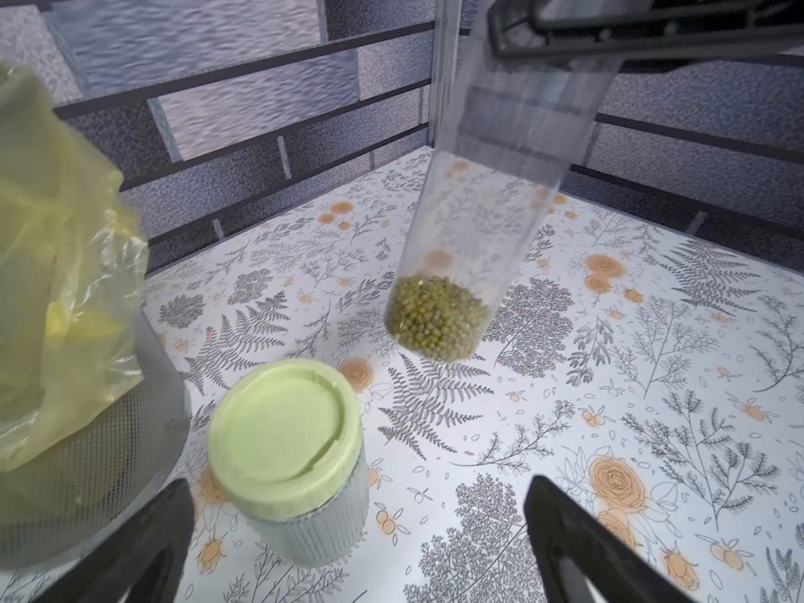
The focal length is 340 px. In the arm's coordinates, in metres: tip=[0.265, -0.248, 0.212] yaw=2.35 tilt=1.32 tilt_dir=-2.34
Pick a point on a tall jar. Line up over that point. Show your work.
Tall jar: pixel (431, 315)
Spot straight below the gripper: below the picture
Gap right in the picture: about 0.040 m
Gap up in the picture: about 0.093 m
Picture right, in the arm's axes = (cos(yaw), sin(yaw)) = (cos(2.35), sin(2.35)) = (-0.703, 0.711)
Picture up, in the arm's axes = (-sin(yaw), cos(yaw)) = (-0.711, -0.703)
Move = gap right * picture right + gap up * picture up = 0.040 * (-0.703, 0.711) + 0.093 * (-0.711, -0.703) = (-0.094, -0.037) m
New position = tip + move = (0.265, -0.248) + (-0.094, -0.037) = (0.171, -0.285) m
Length of the move = sqrt((-0.094)^2 + (-0.037)^2) = 0.101 m
Lined up already (within 0.02 m)? 0.101 >= 0.02, so no
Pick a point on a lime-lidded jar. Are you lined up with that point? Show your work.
Lime-lidded jar: pixel (287, 463)
Spot straight below the gripper: below the picture
Gap right in the picture: about -0.038 m
Gap up in the picture: about 0.037 m
Picture right, in the arm's axes = (cos(yaw), sin(yaw)) = (cos(2.35), sin(2.35)) = (-0.703, 0.711)
Picture up, in the arm's axes = (-sin(yaw), cos(yaw)) = (-0.711, -0.703)
Move = gap right * picture right + gap up * picture up = -0.038 * (-0.703, 0.711) + 0.037 * (-0.711, -0.703) = (0.000, -0.053) m
New position = tip + move = (0.265, -0.248) + (0.000, -0.053) = (0.265, -0.301) m
Length of the move = sqrt(0.000^2 + (-0.053)^2) = 0.053 m
Lined up (within 0.02 m)? 0.053 >= 0.02, so no
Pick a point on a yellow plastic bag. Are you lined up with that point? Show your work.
Yellow plastic bag: pixel (9, 252)
Spot straight below the gripper: below the picture
Gap right in the picture: about -0.133 m
Gap up in the picture: about 0.073 m
Picture right, in the arm's axes = (cos(yaw), sin(yaw)) = (cos(2.35), sin(2.35)) = (-0.703, 0.711)
Picture up, in the arm's axes = (-sin(yaw), cos(yaw)) = (-0.711, -0.703)
Move = gap right * picture right + gap up * picture up = -0.133 * (-0.703, 0.711) + 0.073 * (-0.711, -0.703) = (0.042, -0.146) m
New position = tip + move = (0.265, -0.248) + (0.042, -0.146) = (0.307, -0.394) m
Length of the move = sqrt(0.042^2 + (-0.146)^2) = 0.152 m
Lined up (within 0.02 m)? 0.152 >= 0.02, so no
